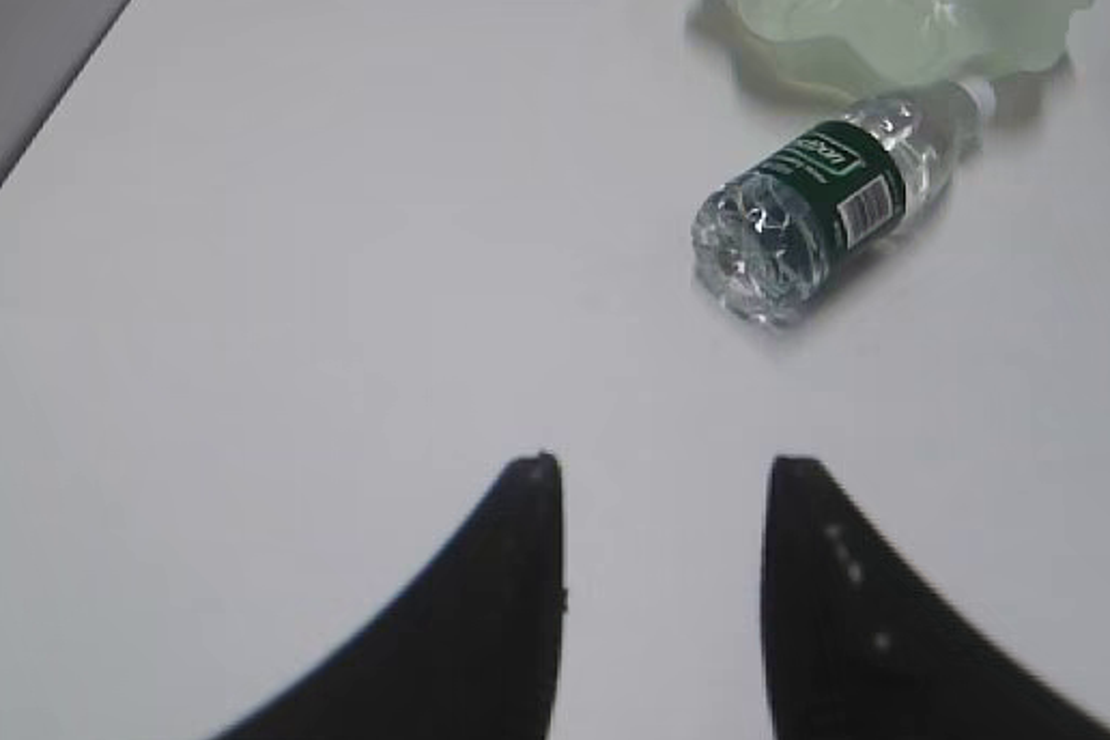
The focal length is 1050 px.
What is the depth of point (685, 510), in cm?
39.8
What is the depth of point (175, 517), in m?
0.385
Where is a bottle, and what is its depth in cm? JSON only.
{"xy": [824, 198], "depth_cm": 43.4}
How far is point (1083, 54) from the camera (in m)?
0.614
